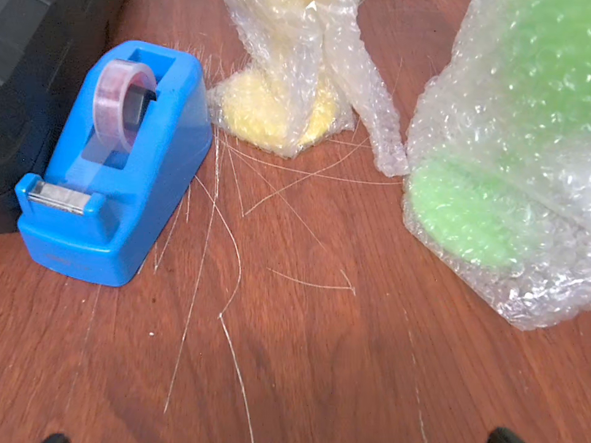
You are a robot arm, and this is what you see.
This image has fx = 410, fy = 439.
Would panning the wrist camera slightly left bring the blue tape dispenser at (135,141) nearer the image centre?
A) yes B) no
Answer: A) yes
Placing a thin print of this photo face down on a lightbox and looking down through the paper, which side would the blue tape dispenser at (135,141) appear on: right or left?
A) right B) left
Answer: A) right
